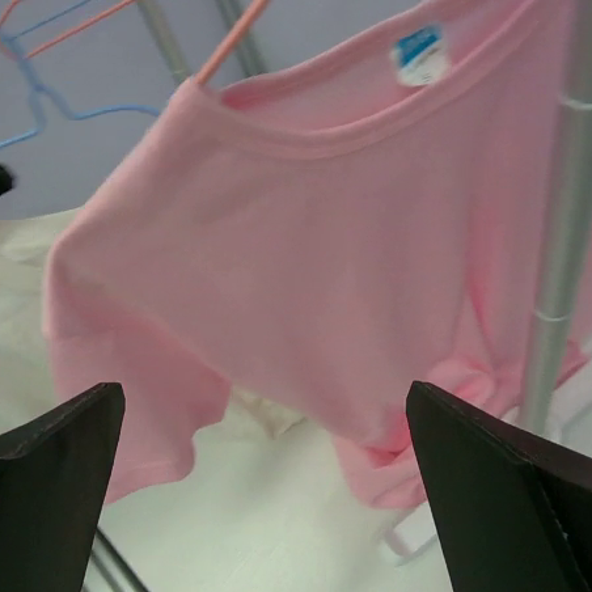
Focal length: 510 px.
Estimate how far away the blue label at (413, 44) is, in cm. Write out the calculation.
Actual size ≈ 2.0 cm
Edge pixels: (400, 55), (437, 26)
Size in the image = √((437 - 400)² + (55 - 26)²) = 47 px
Depth = focal length · actual size / size in the image = 510 · 2.0 / 47 = 21.7 cm
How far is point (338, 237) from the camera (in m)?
0.287
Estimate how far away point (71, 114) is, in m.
0.763
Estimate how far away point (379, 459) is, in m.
0.531
